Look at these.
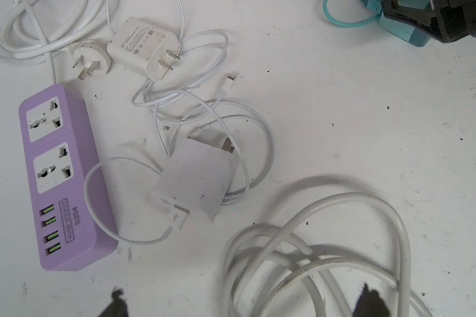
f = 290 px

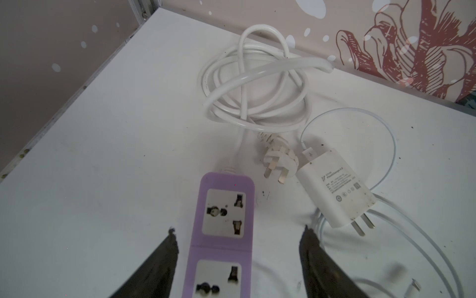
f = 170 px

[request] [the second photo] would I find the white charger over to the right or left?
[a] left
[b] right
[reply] b
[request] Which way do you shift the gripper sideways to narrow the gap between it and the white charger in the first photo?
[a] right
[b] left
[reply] b
